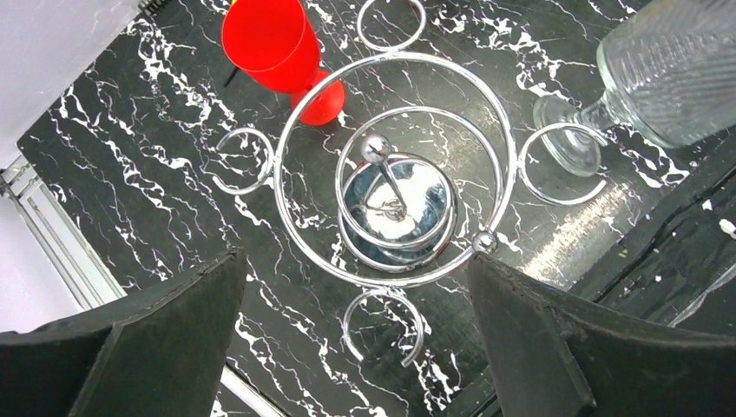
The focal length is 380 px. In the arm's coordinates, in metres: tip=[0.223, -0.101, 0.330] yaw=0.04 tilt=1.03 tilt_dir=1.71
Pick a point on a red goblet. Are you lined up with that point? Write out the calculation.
Red goblet: pixel (269, 38)
Where the gripper would land if it went straight down: (399, 264)
Offset right in the image ~ -0.126 m
Offset up in the image ~ 0.231 m
Image right, in the arm's axes = (cos(yaw), sin(yaw)) = (cos(0.04), sin(0.04)) = (0.999, 0.040)
Image up, in the arm's axes = (-sin(yaw), cos(yaw)) = (-0.040, 0.999)
Move = offset right * image right + offset up * image up = -0.126 * (0.999, 0.040) + 0.231 * (-0.040, 0.999) = (-0.135, 0.226) m
Goal = tip + move = (0.223, -0.101) + (-0.135, 0.226) = (0.088, 0.125) m
Distance to move = sqrt((-0.135)**2 + 0.226**2) = 0.263 m
Lined up (within 0.02 m)? 0.263 >= 0.02, so no
